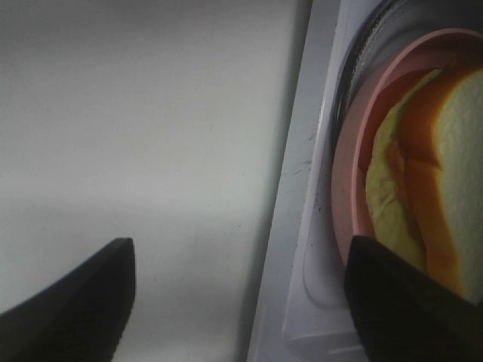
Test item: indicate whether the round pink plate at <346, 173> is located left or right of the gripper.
right
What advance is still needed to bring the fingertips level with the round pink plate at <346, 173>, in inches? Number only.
3.5
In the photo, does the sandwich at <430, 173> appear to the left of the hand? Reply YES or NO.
NO.
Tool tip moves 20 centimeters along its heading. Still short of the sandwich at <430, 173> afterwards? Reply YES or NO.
NO.
